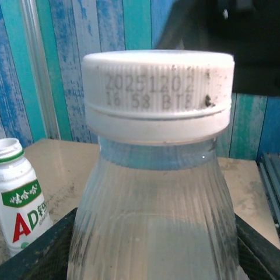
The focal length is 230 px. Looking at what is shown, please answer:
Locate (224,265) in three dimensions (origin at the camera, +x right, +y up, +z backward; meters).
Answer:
(0.023, -0.034, -0.061)

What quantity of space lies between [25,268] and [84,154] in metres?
0.66

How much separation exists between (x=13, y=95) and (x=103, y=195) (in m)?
0.77

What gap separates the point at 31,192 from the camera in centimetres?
29.8

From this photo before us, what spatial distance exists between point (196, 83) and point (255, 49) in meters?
0.12

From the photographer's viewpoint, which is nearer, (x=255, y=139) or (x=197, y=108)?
(x=197, y=108)

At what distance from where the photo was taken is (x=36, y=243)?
6.6 centimetres

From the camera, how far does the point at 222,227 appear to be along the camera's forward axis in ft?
0.21

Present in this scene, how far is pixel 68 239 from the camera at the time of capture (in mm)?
76

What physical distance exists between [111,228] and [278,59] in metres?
0.14

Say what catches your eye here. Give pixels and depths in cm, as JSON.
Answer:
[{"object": "striped planks", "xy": [48, 58], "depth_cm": 77.7}]

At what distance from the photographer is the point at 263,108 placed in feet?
2.03

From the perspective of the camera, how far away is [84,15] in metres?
0.68

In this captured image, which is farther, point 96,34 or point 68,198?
point 96,34

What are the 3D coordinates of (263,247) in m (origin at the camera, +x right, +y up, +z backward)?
(0.034, -0.029, -0.060)

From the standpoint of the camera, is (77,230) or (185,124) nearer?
(185,124)

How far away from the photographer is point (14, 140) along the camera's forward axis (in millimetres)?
291

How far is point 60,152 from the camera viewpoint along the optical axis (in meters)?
0.72
